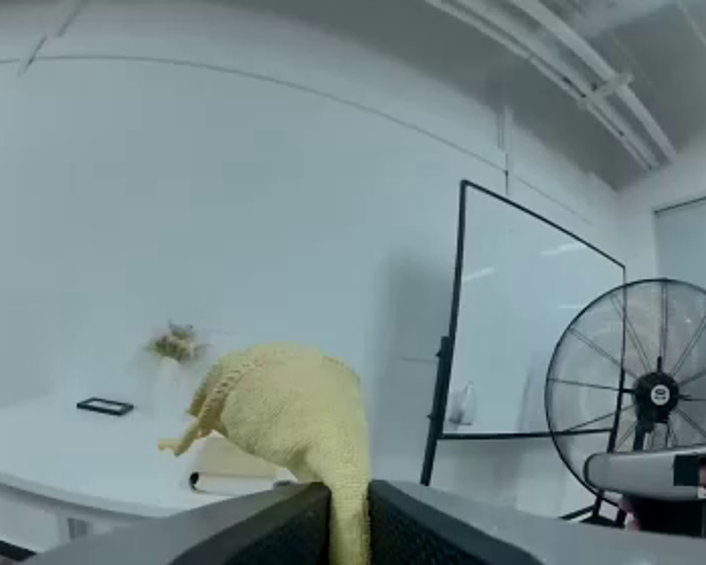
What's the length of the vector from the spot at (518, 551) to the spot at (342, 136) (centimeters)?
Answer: Looks like 146.5 centimeters.
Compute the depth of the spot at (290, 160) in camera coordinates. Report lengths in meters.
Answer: Close to 1.218 meters.
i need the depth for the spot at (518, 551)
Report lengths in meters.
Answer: Maybe 0.046 meters.
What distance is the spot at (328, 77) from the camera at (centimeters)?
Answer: Depth: 136.4 centimeters.
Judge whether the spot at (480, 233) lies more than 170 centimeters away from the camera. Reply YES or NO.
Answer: NO
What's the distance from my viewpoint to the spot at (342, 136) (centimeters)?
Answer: Around 132.5 centimeters.
